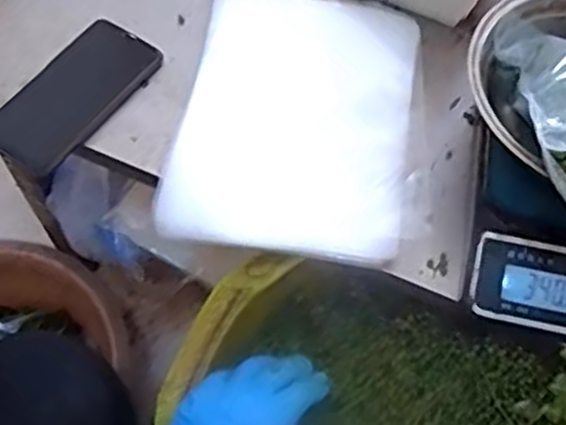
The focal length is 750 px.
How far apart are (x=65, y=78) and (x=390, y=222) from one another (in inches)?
11.86

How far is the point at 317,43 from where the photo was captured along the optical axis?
25.61 inches

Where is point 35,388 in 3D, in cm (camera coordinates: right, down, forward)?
(-17.2, 12.0, 54.2)

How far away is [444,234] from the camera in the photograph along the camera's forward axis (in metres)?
0.579

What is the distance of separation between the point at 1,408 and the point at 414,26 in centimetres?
46.0

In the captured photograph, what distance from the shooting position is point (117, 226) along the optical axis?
28.53 inches

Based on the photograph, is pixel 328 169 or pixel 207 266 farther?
pixel 207 266

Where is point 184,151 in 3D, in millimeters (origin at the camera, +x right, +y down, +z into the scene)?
(-79, -50, 598)

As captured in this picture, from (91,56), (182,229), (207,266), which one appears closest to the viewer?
(182,229)

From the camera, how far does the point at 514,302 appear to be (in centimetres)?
53.9

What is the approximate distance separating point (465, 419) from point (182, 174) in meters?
0.280

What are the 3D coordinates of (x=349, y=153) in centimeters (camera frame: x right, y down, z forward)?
(5.3, -4.9, 60.2)

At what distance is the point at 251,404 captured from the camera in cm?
53.1

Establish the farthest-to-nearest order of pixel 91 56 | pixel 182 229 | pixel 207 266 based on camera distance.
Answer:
1. pixel 207 266
2. pixel 91 56
3. pixel 182 229

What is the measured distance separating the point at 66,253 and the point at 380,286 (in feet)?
1.473

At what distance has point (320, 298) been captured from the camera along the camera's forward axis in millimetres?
625

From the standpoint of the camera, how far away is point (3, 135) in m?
0.612

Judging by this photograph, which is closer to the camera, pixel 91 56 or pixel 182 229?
pixel 182 229

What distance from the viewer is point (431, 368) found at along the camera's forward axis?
58.1 cm

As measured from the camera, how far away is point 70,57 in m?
0.644

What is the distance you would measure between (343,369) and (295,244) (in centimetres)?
10.1

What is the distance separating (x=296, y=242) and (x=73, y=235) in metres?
0.297
